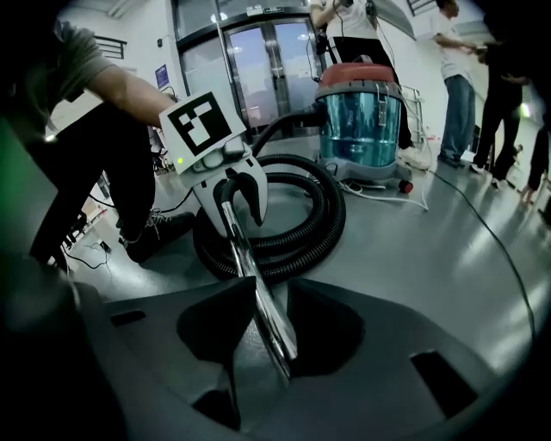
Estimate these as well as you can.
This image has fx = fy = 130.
For this image, determine the depth of the spot at column 385, row 221.
It's 12.0 inches away.
distance from camera to the spot at column 367, row 266?
Its depth is about 8.8 inches.
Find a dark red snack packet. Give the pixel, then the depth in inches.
I can't spot any dark red snack packet.
